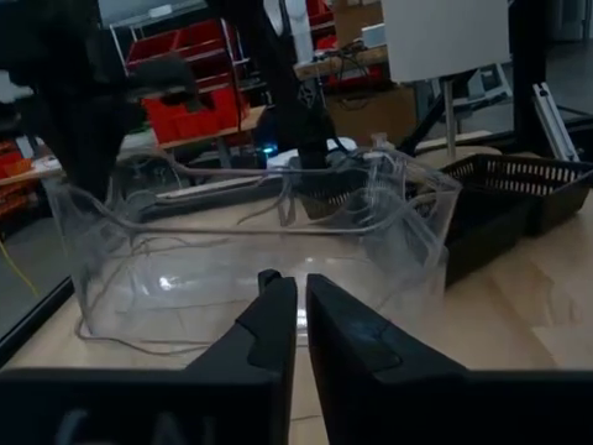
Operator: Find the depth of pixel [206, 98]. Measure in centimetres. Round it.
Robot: Its depth is about 215cm.
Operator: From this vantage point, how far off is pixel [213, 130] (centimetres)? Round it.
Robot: Pixel [213, 130] sits about 217cm away.
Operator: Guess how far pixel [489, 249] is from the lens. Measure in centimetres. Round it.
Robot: About 42cm.
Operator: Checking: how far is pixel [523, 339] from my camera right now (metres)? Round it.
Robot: Around 0.33m.
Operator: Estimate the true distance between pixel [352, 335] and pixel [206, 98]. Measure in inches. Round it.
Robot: The distance is about 88in.
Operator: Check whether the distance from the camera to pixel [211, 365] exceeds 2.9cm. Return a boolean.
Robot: true
